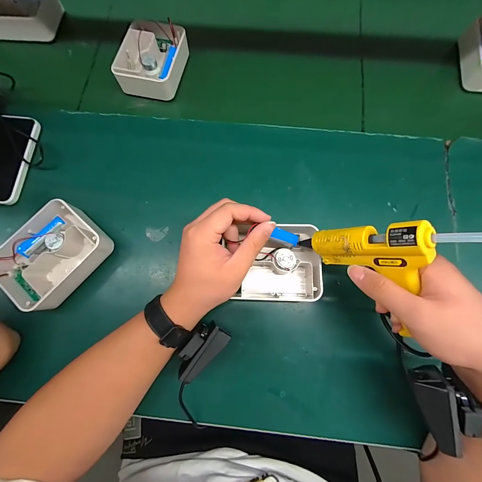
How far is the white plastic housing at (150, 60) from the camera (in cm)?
41.1
